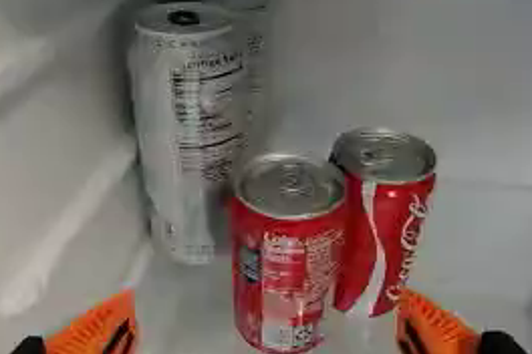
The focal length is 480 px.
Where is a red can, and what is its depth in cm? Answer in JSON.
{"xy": [291, 198], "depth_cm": 23.2}
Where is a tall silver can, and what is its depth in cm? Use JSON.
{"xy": [188, 47], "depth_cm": 24.5}
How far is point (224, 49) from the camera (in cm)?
25.4
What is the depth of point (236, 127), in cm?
28.0
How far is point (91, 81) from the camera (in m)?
0.249
